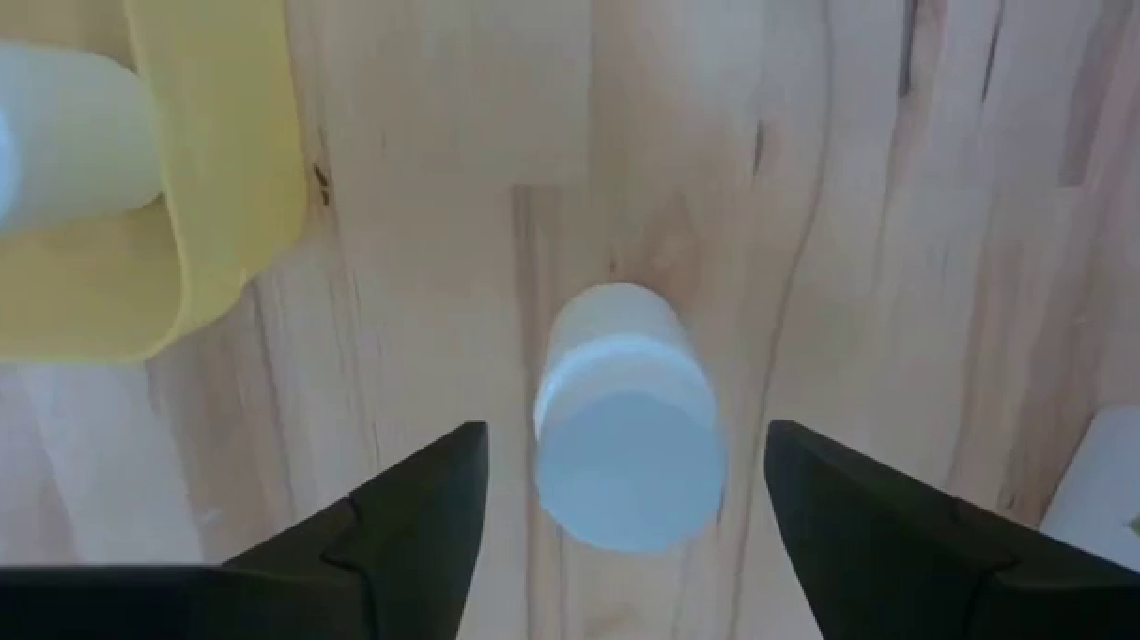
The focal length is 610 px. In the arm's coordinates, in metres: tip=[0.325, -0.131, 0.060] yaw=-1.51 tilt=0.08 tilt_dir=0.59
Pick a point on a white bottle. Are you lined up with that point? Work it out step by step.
White bottle: at (62, 137)
Spot straight below the gripper: (631, 441)
Error right in the picture ≈ -0.118 m
Error up in the picture ≈ 0.053 m
Picture right, in the arm's axes = (cos(yaw), sin(yaw)) = (cos(-1.51), sin(-1.51)) = (0.061, -0.998)
Picture up, in the arm's axes = (-sin(yaw), cos(yaw)) = (0.998, 0.061)
Move = error right × picture right + error up × picture up = -0.118 × (0.061, -0.998) + 0.053 × (0.998, 0.061) = (0.046, 0.121) m
Goal = tip + move = (0.325, -0.131) + (0.046, 0.121) = (0.371, -0.010) m
Distance to move = √(0.046² + 0.121²) = 0.129 m
Lined up (within 0.02 m)? 0.129 ≥ 0.02, so no
